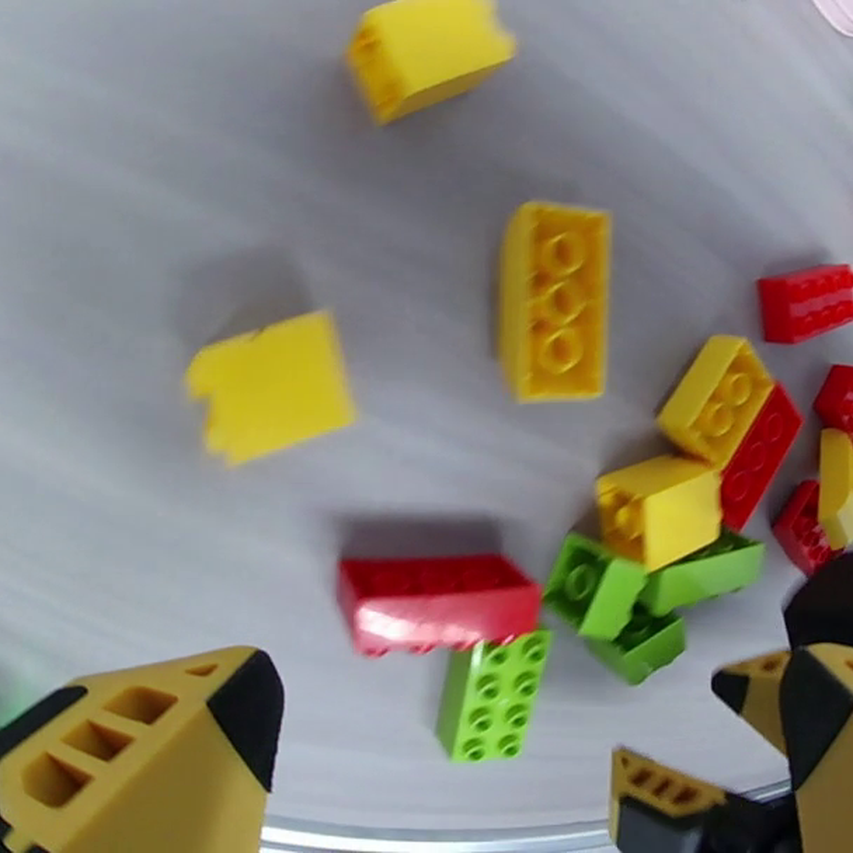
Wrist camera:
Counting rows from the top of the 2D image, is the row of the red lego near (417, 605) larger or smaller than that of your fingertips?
Smaller.
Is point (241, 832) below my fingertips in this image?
Yes.
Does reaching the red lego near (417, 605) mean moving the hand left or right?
Left.
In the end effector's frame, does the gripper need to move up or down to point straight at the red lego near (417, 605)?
Down.
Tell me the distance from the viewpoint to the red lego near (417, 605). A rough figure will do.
173 millimetres.
